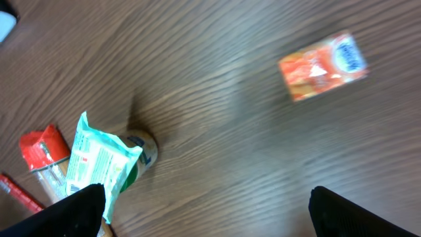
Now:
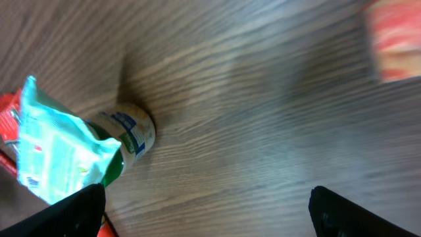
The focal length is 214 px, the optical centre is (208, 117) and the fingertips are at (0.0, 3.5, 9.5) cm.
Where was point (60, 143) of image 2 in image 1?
[103, 153]
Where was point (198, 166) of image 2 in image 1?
[191, 173]
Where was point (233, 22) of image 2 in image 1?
[207, 70]
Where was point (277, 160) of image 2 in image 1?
[247, 160]
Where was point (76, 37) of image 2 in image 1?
[97, 84]
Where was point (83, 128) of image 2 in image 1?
[118, 142]
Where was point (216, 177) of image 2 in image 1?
[204, 180]
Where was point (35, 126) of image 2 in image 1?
[86, 143]
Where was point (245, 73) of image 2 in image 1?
[218, 101]
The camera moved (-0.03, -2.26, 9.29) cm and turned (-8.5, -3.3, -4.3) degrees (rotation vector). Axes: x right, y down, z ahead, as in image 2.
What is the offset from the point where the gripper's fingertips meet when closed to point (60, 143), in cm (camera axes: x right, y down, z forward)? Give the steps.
Same point in image 1: (103, 153)
Lens distortion: small
Corrected for the turn = (103, 153) rotated by (8.5, 3.3, 4.3) degrees = (118, 113)
Shift in x = 118 - 60 = 58 px
Pixels from centre = 118 - 208 = -90 px
Depth = (focal length · move right - pixels from centre · move ahead) / shift = (214 · (-0.03) - (-90) · 9.29) / 58 = (-6.42 - (-836.1)) / 58 = 829.68 / 58 = 14.3 cm
Right of the camera ≈ -10.1 cm
Down from the camera ≈ 1.8 cm
From the fingertips = (right, down, depth) - fingertips = (-10.1, 1.8, 14.3) - (0.0, 3.5, 9.5) = (-10.1, -1.7, 4.8) cm
If I closed now, would that point be between the fingertips? no
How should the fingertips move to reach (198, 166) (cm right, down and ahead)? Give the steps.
Same point in image 1: (191, 173)
Lens distortion: small
Corrected for the turn = (191, 173) rotated by (8.5, 3.3, 4.3) degrees = (201, 139)
Shift in y = 139 - 166 = -27 px
Pixels from centre = 139 - 117 = 22 px
Depth = (focal length · move down - pixels from centre · move ahead) / shift = (214 · (-2.26) - 22 · 9.29) / (-27) = (-483.64 - 204.38) / (-27) = -688.02 / (-27) = 25.5 cm
Right of the camera = (x - centre x) · depth / focal length = (198 - 208) · 25.5 / 214 = -1.2 cm
Down from the camera = (y - centre y) · depth / focal length = (166 - 117) · 25.5 / 214 = 5.8 cm
From the fingertips = (right, down, depth) - fingertips = (-1.2, 5.8, 25.5) - (0.0, 3.5, 9.5) = (-1.2, 2.3, 16.0) cm
If I closed now, would that point be between the fingertips? no
